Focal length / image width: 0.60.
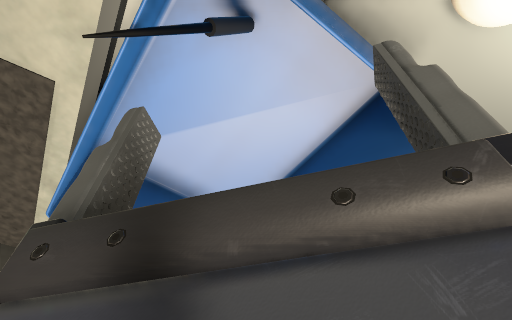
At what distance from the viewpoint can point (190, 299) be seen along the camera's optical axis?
0.175ft

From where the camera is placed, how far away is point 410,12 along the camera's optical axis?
0.325 meters

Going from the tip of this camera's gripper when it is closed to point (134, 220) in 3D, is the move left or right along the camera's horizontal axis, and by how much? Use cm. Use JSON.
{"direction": "left", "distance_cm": 2.8}

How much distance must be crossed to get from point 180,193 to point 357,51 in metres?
0.353

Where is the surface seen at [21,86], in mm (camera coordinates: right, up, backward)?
(-993, 311, -1332)

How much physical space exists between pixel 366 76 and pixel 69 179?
0.370 metres

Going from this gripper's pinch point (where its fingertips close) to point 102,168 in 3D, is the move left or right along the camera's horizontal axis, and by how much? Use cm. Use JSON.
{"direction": "left", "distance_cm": 5.9}

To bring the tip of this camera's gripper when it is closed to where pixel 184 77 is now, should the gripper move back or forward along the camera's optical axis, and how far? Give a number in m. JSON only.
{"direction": "forward", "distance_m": 0.218}

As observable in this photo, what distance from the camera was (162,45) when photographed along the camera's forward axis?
0.347 metres

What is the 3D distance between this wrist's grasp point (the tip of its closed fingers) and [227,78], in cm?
23.0

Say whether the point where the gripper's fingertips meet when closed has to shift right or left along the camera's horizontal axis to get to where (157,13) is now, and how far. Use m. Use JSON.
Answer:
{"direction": "left", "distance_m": 0.097}

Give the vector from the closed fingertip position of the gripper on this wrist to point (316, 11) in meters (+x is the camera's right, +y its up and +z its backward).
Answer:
(0.045, 0.079, -0.080)

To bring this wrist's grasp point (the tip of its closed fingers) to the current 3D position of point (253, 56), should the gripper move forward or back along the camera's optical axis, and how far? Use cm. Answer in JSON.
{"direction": "forward", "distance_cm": 20.1}

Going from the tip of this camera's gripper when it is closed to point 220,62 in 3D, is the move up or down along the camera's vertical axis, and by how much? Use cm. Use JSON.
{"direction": "up", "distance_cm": 8.0}

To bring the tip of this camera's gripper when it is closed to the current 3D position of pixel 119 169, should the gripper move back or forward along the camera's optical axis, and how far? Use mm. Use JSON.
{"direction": "back", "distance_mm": 27}

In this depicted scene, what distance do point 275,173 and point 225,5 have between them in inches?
9.36

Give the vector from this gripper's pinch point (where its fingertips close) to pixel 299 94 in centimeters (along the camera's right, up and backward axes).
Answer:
(5.3, 4.8, -23.0)

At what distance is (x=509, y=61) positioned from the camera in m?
0.357

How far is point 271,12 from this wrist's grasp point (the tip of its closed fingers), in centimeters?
21.0

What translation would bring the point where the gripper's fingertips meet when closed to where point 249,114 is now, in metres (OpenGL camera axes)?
(-0.008, 0.027, -0.249)
